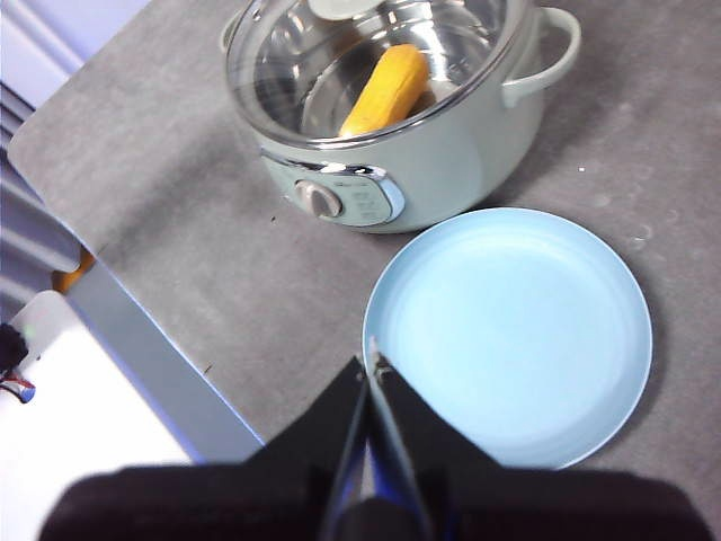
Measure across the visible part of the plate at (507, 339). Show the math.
Real size ≈ 19.9 cm
Edge pixels: (407, 246), (633, 412)
Apparent size = sqrt((633 - 407)^2 + (412 - 246)^2) = 280 px
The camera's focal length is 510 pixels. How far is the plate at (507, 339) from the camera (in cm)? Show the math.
Depth = focal length * real size / apparent size = 510 * 19.9 / 280 = 36.2 cm
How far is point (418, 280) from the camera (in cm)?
42.2
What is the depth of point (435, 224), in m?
0.422
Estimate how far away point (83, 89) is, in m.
0.723
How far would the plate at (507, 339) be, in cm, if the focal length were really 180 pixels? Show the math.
Depth = focal length * real size / apparent size = 180 * 19.9 / 280 = 12.8 cm
